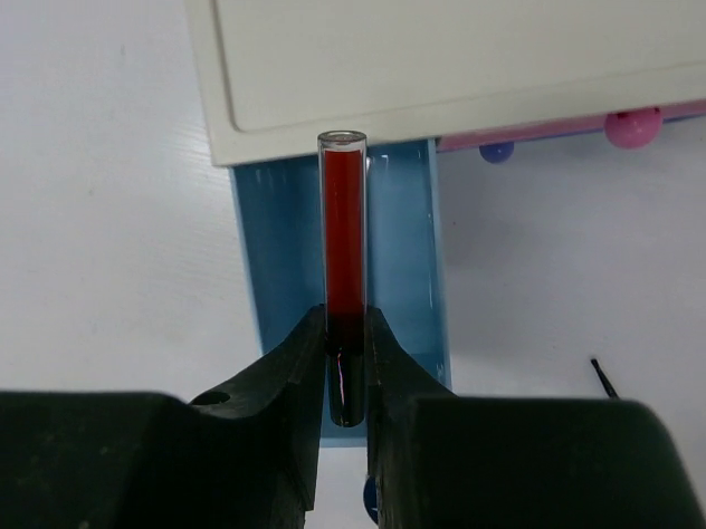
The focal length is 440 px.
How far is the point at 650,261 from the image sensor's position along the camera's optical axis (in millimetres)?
284

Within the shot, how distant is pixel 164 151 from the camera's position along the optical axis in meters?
0.321

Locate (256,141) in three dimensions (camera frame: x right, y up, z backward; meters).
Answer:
(-0.033, 0.042, -0.149)

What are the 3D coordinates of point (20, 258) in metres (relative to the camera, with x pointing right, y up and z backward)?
(-0.268, 0.005, -0.355)

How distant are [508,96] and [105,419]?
138 mm

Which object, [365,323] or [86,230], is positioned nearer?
[365,323]

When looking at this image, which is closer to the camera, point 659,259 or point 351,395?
point 351,395

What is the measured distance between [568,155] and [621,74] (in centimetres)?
16.4

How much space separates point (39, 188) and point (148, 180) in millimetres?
92

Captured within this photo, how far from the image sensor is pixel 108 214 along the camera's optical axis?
33.7 centimetres

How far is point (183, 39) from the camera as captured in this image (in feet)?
1.000

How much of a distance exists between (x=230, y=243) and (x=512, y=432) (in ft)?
1.026

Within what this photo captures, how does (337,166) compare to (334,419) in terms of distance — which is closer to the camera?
(337,166)

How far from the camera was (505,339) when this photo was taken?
308 mm

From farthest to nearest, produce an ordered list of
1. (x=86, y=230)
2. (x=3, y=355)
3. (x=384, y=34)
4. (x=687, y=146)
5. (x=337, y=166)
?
(x=3, y=355) → (x=86, y=230) → (x=687, y=146) → (x=384, y=34) → (x=337, y=166)

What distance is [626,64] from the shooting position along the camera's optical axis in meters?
0.128

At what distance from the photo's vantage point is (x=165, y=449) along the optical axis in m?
0.035

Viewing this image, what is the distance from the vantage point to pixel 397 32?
13.7cm

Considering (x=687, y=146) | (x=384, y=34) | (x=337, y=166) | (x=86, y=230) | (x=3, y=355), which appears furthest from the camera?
(x=3, y=355)

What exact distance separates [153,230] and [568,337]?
1.025ft

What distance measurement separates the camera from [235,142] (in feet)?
0.493

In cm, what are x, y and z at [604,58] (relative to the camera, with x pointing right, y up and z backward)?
(7.6, 6.2, -12.9)

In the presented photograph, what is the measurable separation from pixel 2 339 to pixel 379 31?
0.407 metres
